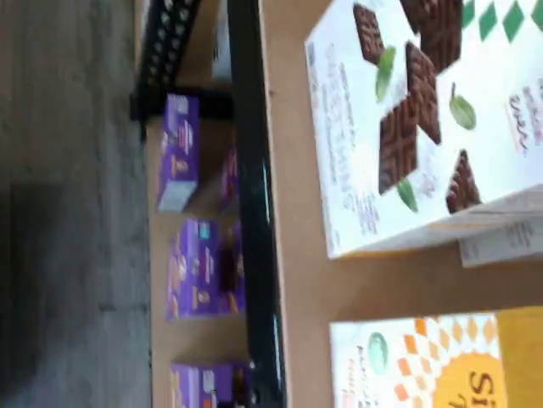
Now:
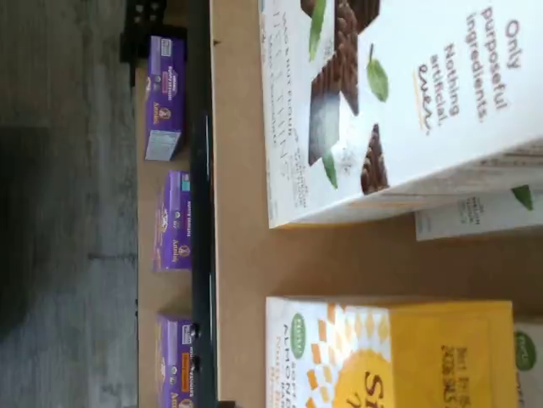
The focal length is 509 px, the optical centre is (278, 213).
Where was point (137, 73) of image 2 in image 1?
[147, 129]
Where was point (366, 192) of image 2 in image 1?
[453, 211]
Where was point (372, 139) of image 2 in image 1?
[458, 164]
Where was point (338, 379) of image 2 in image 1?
[436, 385]
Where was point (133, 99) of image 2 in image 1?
[144, 153]
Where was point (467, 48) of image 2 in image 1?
out of view
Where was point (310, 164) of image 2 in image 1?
[382, 193]
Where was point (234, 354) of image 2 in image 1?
[304, 380]
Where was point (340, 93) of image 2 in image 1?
[417, 127]
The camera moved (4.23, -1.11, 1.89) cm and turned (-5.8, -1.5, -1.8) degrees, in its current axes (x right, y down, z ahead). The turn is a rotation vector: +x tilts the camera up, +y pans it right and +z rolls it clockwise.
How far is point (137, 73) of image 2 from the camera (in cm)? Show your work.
Same point in image 1: (147, 129)
Lens distortion: small
Without the rotation = (147, 129) rotated by (5.8, 1.5, 1.8) degrees = (162, 72)
Parallax in x = 162 − 137 = 25 px
Pixels from centre = 162 − 278 = -116 px
Depth = (focal length × move right − pixels from centre × move ahead) / parallax = (509 × 4.23 − (-116) × 1.89) / 25 = (2153.07 − (-219.24)) / 25 = 2372.31 / 25 = 94.9 cm
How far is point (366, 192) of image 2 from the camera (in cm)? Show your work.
Same point in image 1: (453, 211)
Lens distortion: small
Without the rotation = (453, 211) rotated by (5.8, 1.5, 1.8) degrees = (470, 165)
Parallax in x = 470 − 366 = 104 px
Pixels from centre = 470 − 278 = 192 px
Depth = (focal length × move right − pixels from centre × move ahead) / parallax = (509 × 4.23 − 192 × 1.89) / 104 = (2153.07 − 362.88) / 104 = 1790.19 / 104 = 17.2 cm
